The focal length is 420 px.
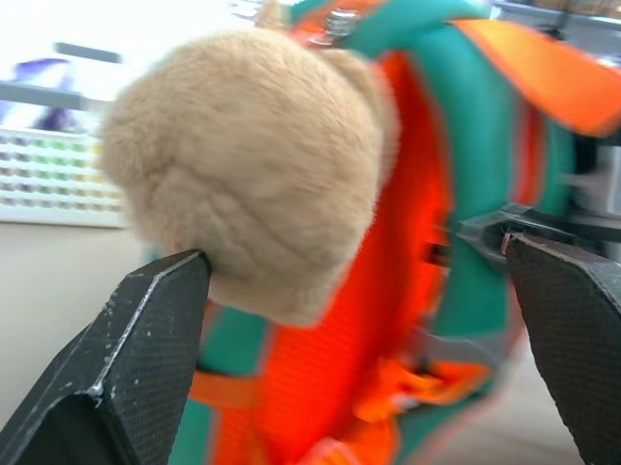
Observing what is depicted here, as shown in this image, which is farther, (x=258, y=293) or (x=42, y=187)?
(x=42, y=187)

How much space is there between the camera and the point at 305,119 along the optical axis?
3.47 inches

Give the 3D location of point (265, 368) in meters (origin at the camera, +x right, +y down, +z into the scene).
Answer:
(-0.016, 0.047, 0.146)

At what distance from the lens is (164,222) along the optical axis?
0.321 ft

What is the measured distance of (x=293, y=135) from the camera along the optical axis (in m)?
0.088

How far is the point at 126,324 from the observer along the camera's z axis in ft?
0.208

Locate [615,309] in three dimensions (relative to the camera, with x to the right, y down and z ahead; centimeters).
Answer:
(4.7, 1.2, 6.3)

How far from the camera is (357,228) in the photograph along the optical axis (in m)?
0.096

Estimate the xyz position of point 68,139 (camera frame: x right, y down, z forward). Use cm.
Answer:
(-22.7, -8.8, 39.9)

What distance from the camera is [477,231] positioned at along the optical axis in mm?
132

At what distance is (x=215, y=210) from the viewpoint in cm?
9.2

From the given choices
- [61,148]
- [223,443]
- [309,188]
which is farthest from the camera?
[61,148]

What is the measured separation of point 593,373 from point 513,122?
0.088 m

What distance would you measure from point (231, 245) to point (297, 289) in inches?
0.76

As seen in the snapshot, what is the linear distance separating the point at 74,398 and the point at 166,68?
68 millimetres

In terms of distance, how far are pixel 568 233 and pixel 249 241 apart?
11.2 centimetres

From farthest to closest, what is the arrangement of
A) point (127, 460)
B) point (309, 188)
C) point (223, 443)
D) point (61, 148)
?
point (61, 148), point (223, 443), point (309, 188), point (127, 460)

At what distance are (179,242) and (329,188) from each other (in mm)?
37

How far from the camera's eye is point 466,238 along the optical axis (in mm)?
134

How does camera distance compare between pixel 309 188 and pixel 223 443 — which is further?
pixel 223 443

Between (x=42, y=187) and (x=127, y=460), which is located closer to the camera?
(x=127, y=460)

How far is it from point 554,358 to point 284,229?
2.36 inches

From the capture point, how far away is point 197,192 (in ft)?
0.302
